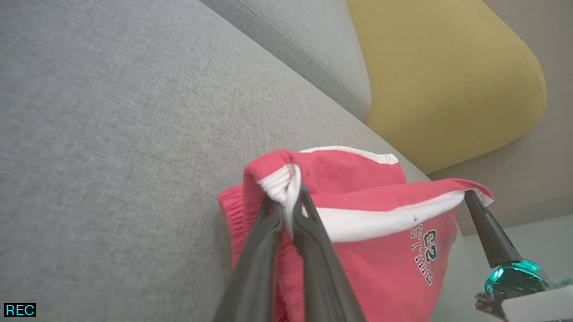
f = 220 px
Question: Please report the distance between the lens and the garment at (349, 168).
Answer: Roughly 0.214 meters.

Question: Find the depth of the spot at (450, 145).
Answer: Roughly 0.603 meters.

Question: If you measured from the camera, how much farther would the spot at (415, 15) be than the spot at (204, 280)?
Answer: The spot at (415, 15) sits 0.537 meters further back.

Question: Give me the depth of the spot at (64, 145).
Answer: Roughly 0.102 meters.

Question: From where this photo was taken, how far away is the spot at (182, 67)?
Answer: The depth is 0.167 meters.

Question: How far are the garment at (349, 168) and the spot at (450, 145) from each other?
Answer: Roughly 0.560 meters.

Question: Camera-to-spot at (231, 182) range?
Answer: The depth is 0.153 meters.

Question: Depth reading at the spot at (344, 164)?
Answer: Roughly 0.209 meters from the viewpoint.

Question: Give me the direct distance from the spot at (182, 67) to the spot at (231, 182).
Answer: It's about 0.099 meters.

